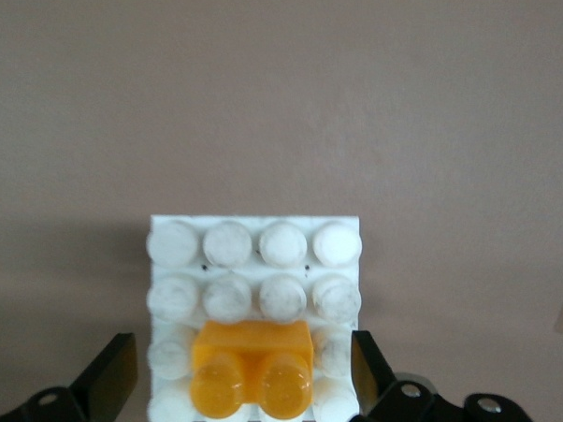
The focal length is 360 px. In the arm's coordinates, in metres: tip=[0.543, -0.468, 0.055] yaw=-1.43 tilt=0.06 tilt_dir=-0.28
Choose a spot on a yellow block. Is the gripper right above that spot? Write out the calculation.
Yellow block: pixel (254, 368)
Where the gripper would land: (249, 306)
Gap right in the image: about 0.003 m
Gap up in the image: about -0.020 m
Image right, in the arm's axes = (cos(yaw), sin(yaw)) = (cos(-1.43), sin(-1.43)) = (0.140, -0.990)
Image up, in the arm's axes = (-sin(yaw), cos(yaw)) = (0.990, 0.140)
Move = gap right * image right + gap up * image up = 0.003 * (0.140, -0.990) + (-0.020) * (0.990, 0.140) = (-0.019, -0.006) m
New position = tip + move = (0.543, -0.468) + (-0.019, -0.006) = (0.524, -0.474) m
Distance to move = sqrt((-0.019)^2 + (-0.006)^2) = 0.01992 m
Lined up (within 0.02 m)? 0.01992 < 0.02, so yes
